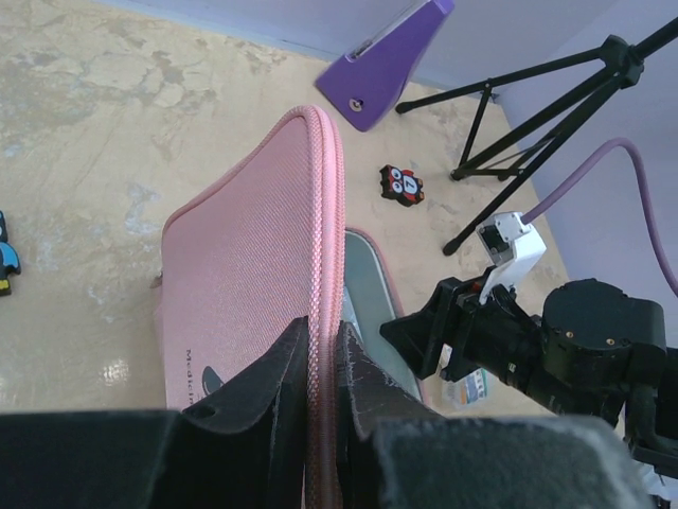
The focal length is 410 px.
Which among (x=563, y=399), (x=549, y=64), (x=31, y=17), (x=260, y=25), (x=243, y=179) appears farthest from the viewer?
(x=260, y=25)

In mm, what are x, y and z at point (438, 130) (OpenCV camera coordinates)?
(167, -230, 747)

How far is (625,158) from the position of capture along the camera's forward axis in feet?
2.44

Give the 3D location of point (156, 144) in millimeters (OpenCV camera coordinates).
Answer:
(-209, -124, 451)

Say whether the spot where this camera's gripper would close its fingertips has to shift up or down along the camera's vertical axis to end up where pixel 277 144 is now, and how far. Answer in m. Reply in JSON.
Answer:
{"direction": "up", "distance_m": 0.075}

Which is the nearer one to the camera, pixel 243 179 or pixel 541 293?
pixel 243 179

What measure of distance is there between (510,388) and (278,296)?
0.56m

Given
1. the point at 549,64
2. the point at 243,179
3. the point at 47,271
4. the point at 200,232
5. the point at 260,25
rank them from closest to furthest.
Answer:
the point at 243,179 < the point at 200,232 < the point at 47,271 < the point at 549,64 < the point at 260,25

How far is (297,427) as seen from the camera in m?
0.09

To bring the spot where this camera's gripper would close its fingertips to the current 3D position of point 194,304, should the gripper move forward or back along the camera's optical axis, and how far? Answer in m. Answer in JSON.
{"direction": "forward", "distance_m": 0.084}

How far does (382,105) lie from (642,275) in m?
0.55

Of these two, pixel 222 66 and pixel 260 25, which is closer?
pixel 222 66

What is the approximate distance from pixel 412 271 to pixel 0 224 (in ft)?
1.50

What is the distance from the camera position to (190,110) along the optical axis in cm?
48.9

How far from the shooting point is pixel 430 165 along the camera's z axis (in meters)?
0.70

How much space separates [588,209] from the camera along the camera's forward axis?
2.608 feet

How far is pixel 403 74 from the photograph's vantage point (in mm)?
559

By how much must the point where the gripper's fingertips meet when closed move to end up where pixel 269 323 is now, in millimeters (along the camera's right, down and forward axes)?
(-23, 2, 19)

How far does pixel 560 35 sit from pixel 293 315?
0.91 meters

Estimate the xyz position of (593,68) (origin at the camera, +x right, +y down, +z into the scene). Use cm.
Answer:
(47.8, -36.5, 78.7)

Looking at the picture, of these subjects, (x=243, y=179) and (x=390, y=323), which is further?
(x=390, y=323)

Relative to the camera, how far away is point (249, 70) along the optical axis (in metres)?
0.56

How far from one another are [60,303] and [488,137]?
77.8cm

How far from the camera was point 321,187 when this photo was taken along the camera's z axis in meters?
0.15

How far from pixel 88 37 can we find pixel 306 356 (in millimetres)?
514

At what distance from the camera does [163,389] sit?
372 millimetres

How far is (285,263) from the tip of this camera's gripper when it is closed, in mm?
30
